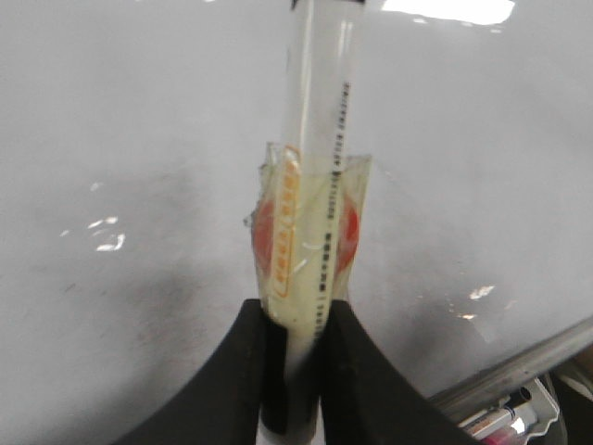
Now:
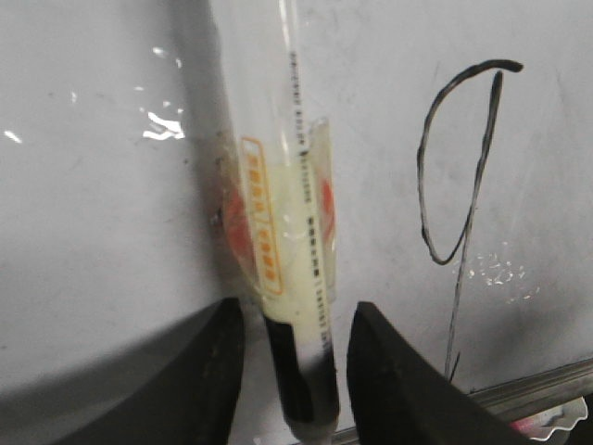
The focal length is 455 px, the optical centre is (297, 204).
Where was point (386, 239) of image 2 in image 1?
hidden
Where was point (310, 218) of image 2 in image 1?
moved
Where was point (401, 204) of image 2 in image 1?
hidden
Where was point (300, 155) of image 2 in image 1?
moved
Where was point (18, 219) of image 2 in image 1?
out of view
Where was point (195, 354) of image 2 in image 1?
on the gripper
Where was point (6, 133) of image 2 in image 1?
out of view
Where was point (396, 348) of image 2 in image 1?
on the gripper
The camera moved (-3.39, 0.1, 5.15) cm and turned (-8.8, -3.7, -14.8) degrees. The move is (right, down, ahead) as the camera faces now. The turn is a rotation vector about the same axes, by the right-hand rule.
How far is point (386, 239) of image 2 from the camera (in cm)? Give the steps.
Same point in image 1: hidden, so can't triangulate
Depth ≈ 14.6 cm
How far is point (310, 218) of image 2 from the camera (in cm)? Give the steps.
Same point in image 1: it moved, so can't triangulate
Depth ≈ 9.7 cm
